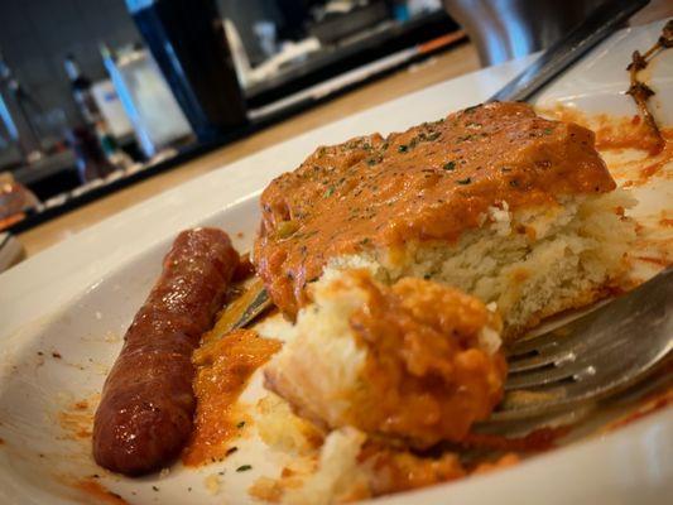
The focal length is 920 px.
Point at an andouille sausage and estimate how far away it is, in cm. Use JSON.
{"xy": [162, 357], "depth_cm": 28.7}
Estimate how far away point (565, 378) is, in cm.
22.6
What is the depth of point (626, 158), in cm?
32.9
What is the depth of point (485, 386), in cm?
21.5
